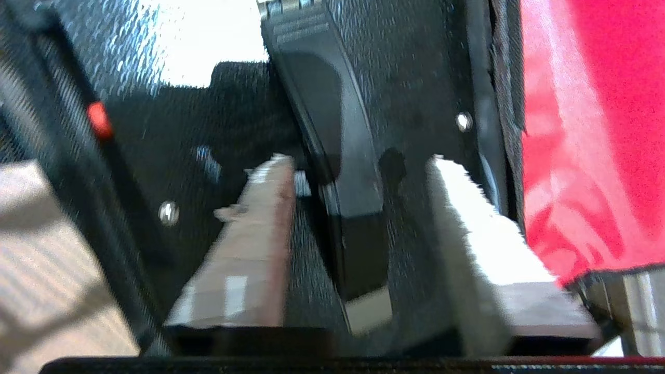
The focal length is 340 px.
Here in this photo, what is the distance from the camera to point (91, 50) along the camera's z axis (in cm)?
13.8

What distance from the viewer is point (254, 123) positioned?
0.154 metres

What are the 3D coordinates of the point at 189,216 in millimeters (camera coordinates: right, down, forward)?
(-69, 13, 160)

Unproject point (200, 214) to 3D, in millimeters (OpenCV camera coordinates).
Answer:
(-65, 12, 161)

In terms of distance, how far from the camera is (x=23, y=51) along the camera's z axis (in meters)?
0.134

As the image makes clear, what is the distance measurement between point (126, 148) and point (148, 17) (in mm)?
57

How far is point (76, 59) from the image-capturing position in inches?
5.43

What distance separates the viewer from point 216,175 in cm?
15.8

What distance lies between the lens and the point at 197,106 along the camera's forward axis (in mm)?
149

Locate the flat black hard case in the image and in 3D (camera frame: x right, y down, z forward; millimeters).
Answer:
[218,130], at (-53, -27, 153)

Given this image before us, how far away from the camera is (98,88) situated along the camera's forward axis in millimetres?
142

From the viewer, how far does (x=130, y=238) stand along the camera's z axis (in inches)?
6.15

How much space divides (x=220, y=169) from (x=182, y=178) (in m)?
0.018

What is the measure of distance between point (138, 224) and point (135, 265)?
0.063ft

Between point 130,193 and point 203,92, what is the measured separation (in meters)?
0.058
